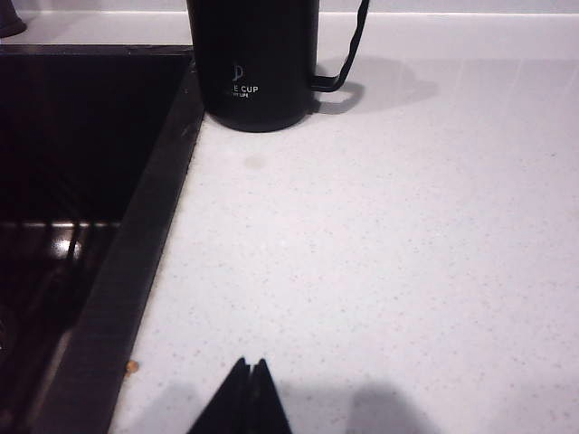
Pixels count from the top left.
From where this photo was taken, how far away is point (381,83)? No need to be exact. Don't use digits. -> fourteen inches
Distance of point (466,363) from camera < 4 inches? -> no
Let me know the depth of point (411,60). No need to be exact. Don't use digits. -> fifteen inches
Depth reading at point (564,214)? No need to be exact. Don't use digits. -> nine inches
